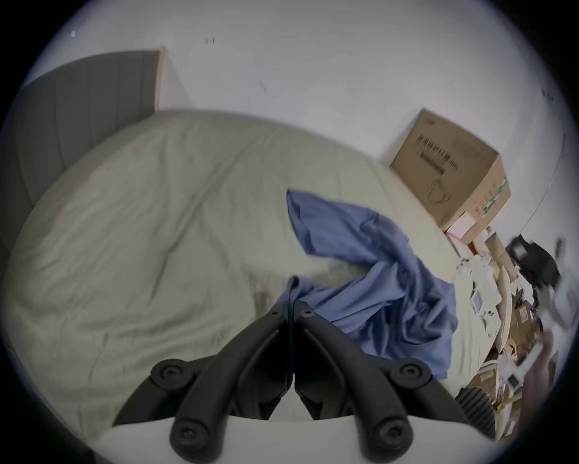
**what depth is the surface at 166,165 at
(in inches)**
11.0 in.

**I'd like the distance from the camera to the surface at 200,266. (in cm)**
18.4 cm.

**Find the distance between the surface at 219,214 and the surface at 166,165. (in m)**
0.191 m.

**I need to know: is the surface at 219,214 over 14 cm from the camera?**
Yes.

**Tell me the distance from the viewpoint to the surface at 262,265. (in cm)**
21.4 cm.

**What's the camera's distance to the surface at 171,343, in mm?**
119 mm.

